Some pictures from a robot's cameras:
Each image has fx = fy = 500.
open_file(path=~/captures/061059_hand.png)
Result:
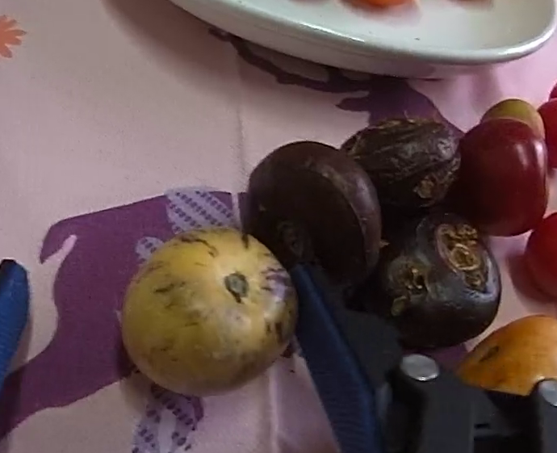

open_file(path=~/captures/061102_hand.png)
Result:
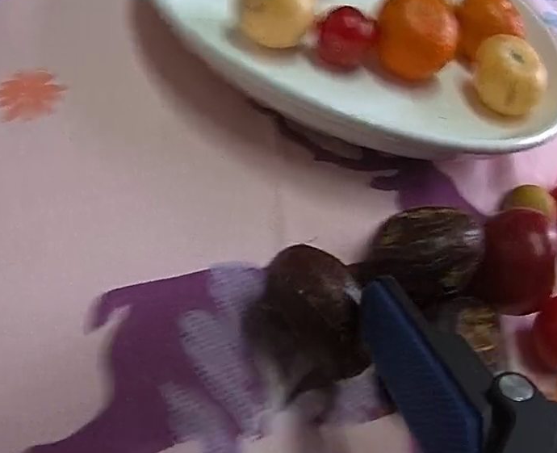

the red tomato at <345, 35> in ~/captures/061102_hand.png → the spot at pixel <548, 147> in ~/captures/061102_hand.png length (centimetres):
14.0
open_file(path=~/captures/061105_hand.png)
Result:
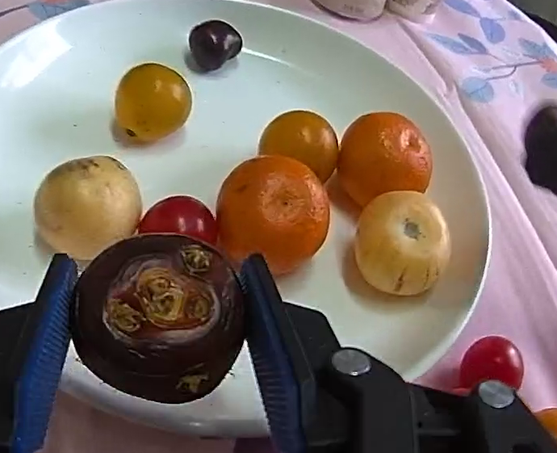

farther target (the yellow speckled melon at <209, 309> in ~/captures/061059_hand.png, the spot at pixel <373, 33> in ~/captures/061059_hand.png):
spot at pixel <373, 33> in ~/captures/061059_hand.png
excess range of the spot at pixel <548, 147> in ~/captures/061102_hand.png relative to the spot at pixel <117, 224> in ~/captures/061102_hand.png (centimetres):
9.0
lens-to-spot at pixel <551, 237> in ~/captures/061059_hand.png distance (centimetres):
14.9
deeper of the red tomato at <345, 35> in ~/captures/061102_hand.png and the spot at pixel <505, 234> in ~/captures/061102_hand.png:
red tomato at <345, 35> in ~/captures/061102_hand.png
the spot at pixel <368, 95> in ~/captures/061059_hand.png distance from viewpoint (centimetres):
19.6
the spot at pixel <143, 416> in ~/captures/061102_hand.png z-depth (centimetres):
13.2
